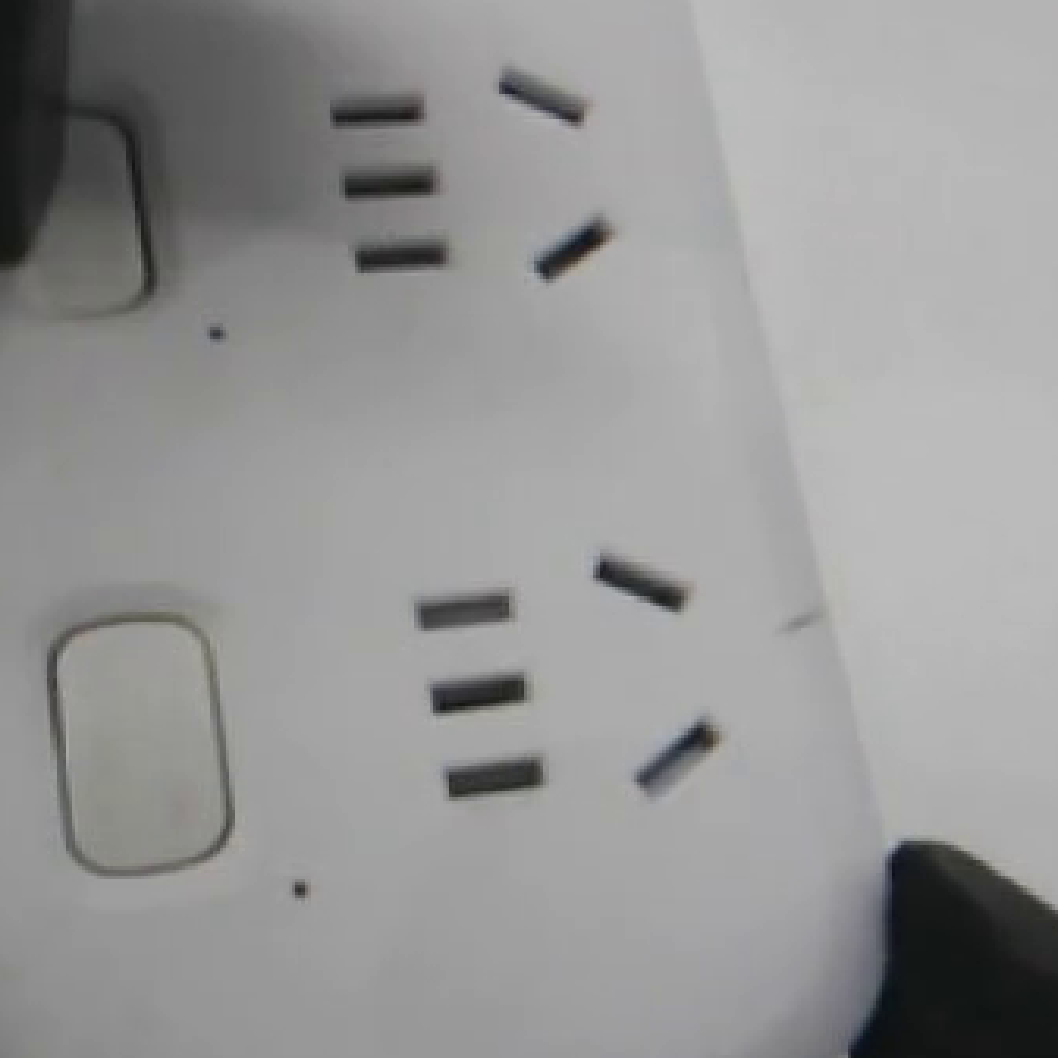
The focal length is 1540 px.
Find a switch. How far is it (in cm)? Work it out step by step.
Location: (130, 679)
Edges: (130, 619), (154, 872)
Size in pixels = sqrt((154 - 130)^2 + (872 - 619)^2) = 254 px
Real size ≈ 1.6 cm
Depth = focal length * real size / size in pixels = 1540 * 1.6 / 254 = 9.7 cm
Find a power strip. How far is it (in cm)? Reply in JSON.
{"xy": [394, 805], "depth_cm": 10.0}
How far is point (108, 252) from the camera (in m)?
0.108
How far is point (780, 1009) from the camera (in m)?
0.102
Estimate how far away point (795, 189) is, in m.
0.159
